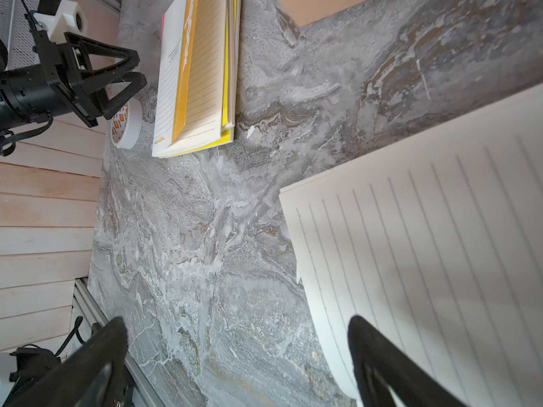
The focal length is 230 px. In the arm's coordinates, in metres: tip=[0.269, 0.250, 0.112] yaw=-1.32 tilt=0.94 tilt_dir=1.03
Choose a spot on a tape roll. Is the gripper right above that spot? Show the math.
Tape roll: pixel (126, 120)
Where the gripper would land: (318, 297)
Offset right in the picture ≈ -0.349 m
Offset up in the picture ≈ 0.230 m
Picture right, in the arm's axes = (cos(yaw), sin(yaw)) = (cos(-1.32), sin(-1.32)) = (0.248, -0.969)
Picture up, in the arm's axes = (-sin(yaw), cos(yaw)) = (0.969, 0.248)
Move = offset right × picture right + offset up × picture up = -0.349 × (0.248, -0.969) + 0.230 × (0.969, 0.248) = (0.136, 0.395) m
Target = tip + move = (0.269, 0.250) + (0.136, 0.395) = (0.405, 0.645) m
Length of the move = √(0.136² + 0.395²) = 0.418 m
Lined up (within 0.02 m)? 0.418 ≥ 0.02, so no
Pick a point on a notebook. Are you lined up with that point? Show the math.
Notebook: pixel (433, 231)
Where the gripper would land: (318, 297)
Offset right in the picture ≈ 0.060 m
Offset up in the picture ≈ 0.039 m
Picture right, in the arm's axes = (cos(yaw), sin(yaw)) = (cos(-1.32), sin(-1.32)) = (0.248, -0.969)
Picture up, in the arm's axes = (-sin(yaw), cos(yaw)) = (0.969, 0.248)
Move = offset right × picture right + offset up × picture up = 0.060 × (0.248, -0.969) + 0.039 × (0.969, 0.248) = (0.053, -0.048) m
Target = tip + move = (0.269, 0.250) + (0.053, -0.048) = (0.322, 0.202) m
Length of the move = √(0.053² + (-0.048)²) = 0.072 m
Lined up (within 0.02 m)? 0.072 ≥ 0.02, so no
